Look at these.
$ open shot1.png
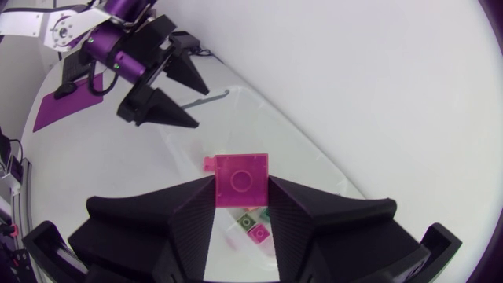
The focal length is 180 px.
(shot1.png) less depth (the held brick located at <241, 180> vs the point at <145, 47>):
The held brick located at <241, 180>
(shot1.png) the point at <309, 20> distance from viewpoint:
432 mm
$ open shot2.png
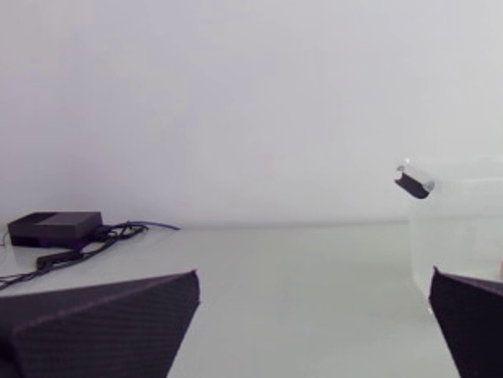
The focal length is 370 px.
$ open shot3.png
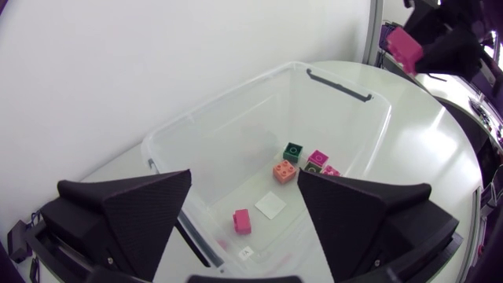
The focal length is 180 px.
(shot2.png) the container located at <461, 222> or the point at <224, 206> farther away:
The point at <224, 206>
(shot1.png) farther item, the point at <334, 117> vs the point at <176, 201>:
The point at <334, 117>
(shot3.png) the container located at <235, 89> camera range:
234 mm
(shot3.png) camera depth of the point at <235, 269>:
84 mm
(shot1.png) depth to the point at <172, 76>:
264 mm
